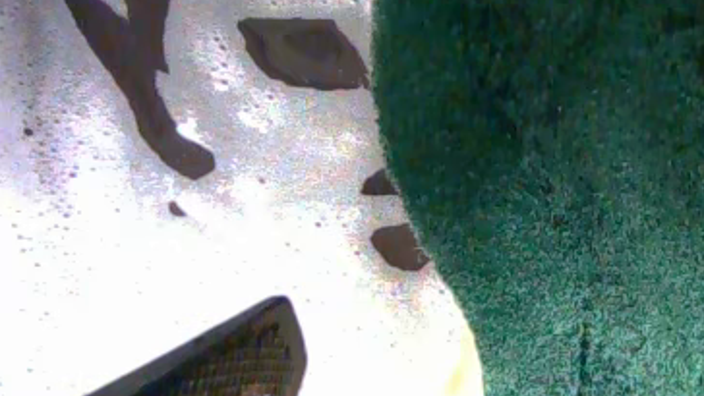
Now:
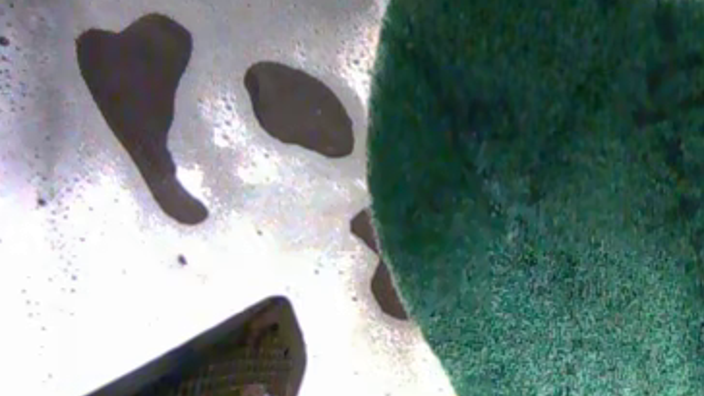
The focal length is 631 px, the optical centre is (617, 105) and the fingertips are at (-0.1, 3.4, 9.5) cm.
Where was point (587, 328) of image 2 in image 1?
[606, 260]
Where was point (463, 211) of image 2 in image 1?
[476, 130]
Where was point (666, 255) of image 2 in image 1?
[694, 178]
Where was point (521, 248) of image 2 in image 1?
[537, 173]
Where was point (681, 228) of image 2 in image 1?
out of view
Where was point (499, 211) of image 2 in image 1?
[514, 132]
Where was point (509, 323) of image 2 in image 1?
[525, 254]
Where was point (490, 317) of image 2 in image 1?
[505, 247]
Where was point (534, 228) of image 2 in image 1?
[551, 151]
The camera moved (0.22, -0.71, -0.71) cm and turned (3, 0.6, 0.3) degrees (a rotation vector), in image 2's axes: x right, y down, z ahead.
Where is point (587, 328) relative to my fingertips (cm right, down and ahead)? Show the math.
In image 1: (606, 260)
Lens distortion: small
Corrected for the turn = (606, 260) rotated by (-3, -0.6, -0.3) degrees = (600, 296)
Shift in y = 296 − 328 = -32 px
Pixels from centre = 296 − 105 = 191 px
Depth = (focal length × move down − pixels from centre × move ahead) / shift = (631 × (-0.71) − 191 × (-0.71)) / (-32) = (-448.01 − (-135.61)) / (-32) = -312.4 / (-32) = 9.8 cm
Right of the camera = (x − centre x) × depth / focal length = (587 − 617) × 9.8 / 631 = -0.5 cm
Down from the camera = (y − centre y) × depth / focal length = (328 − 105) × 9.8 / 631 = 3.5 cm
From the fingertips = (right, down, depth) − fingertips = (-0.5, 3.5, 9.8) − (-0.1, 3.4, 9.5) = (-0.4, 0.1, 0.3) cm
Between the fingers? yes
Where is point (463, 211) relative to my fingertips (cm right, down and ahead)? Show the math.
In image 1: (476, 130)
Lens distortion: small
Corrected for the turn = (476, 130) rotated by (-3, -0.6, -0.3) degrees = (469, 164)
Shift in y = 164 − 211 = -47 px
Pixels from centre = 164 − 105 = 59 px
Depth = (focal length × move down − pixels from centre × move ahead) / shift = (631 × (-0.71) − 59 × (-0.71)) / (-47) = (-448.01 − (-41.89)) / (-47) = -406.12 / (-47) = 8.6 cm
Right of the camera = (x − centre x) × depth / focal length = (463 − 617) × 8.6 / 631 = -2.1 cm
Down from the camera = (y − centre y) × depth / focal length = (211 − 105) × 8.6 / 631 = 1.4 cm
From the fingertips = (right, down, depth) − fingertips = (-2.1, 1.4, 8.6) − (-0.1, 3.4, 9.5) = (-2.0, -2.0, -0.9) cm
Between the fingers? no
